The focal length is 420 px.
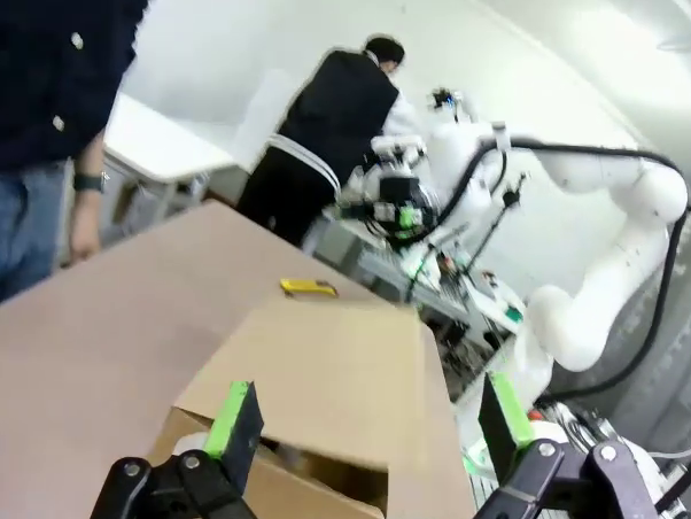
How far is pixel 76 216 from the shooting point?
0.531 m

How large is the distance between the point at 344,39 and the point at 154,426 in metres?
3.128

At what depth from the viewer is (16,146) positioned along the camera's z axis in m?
0.353

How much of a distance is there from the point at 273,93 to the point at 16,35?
1705 mm

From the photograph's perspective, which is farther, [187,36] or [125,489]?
[187,36]

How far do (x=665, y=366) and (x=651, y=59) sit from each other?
2252mm

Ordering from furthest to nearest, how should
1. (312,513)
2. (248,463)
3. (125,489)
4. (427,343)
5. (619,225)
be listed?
(619,225)
(427,343)
(312,513)
(248,463)
(125,489)

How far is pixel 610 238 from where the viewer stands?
341.8 cm

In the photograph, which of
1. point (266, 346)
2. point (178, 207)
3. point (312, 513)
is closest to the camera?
point (312, 513)

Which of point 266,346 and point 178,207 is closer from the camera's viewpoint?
point 266,346

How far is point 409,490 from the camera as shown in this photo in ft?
1.443

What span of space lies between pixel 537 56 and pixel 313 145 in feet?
7.951

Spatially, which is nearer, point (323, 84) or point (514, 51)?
point (323, 84)

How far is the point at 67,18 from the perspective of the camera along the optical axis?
0.318 metres

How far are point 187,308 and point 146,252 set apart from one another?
13.2cm

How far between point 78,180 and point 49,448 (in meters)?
0.415

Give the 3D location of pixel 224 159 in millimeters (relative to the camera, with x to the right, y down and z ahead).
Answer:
(-390, -324, 1279)

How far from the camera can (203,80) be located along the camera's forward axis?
7.914 ft

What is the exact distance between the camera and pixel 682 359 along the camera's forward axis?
2.397m

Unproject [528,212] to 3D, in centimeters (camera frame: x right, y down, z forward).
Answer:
(160.4, -40.6, 339.9)

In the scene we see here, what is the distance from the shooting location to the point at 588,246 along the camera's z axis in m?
3.455

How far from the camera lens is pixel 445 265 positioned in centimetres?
221.1

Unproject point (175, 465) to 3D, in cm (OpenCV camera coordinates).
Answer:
(-4.5, 5.5, 9.5)
